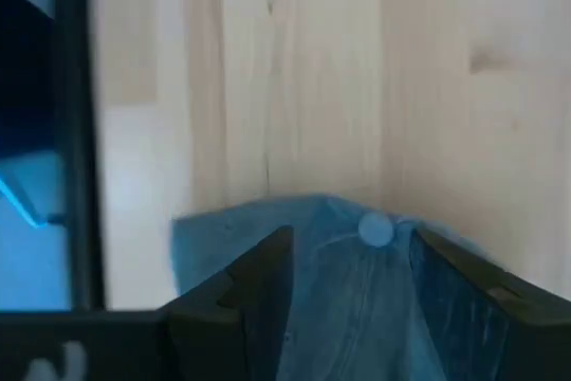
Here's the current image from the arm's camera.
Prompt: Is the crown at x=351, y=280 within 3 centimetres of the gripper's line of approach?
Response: No.

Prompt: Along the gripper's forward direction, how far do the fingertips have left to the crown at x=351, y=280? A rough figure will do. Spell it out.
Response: Five centimetres.

